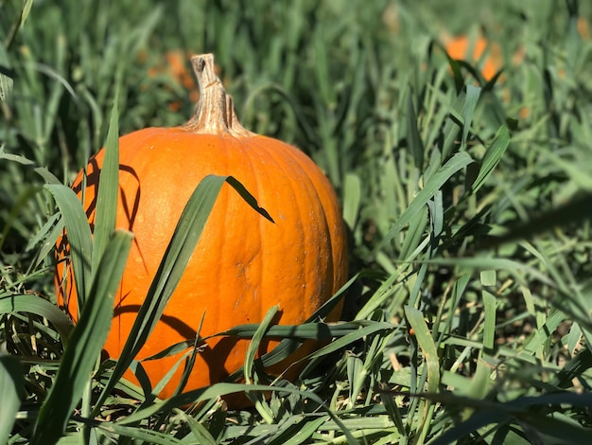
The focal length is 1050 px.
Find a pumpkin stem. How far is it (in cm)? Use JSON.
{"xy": [213, 103], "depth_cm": 80.7}
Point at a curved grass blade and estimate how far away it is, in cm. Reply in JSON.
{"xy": [173, 268], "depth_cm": 66.1}
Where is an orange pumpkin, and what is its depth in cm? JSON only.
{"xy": [226, 240], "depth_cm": 72.2}
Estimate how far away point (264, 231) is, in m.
0.734
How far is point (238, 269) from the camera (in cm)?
72.5
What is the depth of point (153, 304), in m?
0.664
